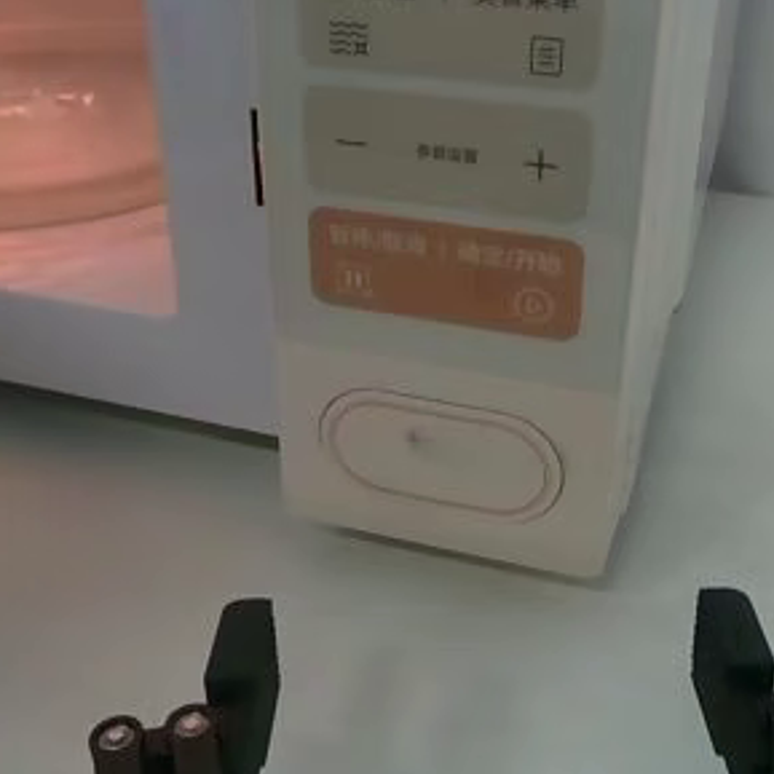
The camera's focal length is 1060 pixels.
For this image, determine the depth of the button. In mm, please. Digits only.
241

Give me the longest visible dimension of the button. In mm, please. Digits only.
57

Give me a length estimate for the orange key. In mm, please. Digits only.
59

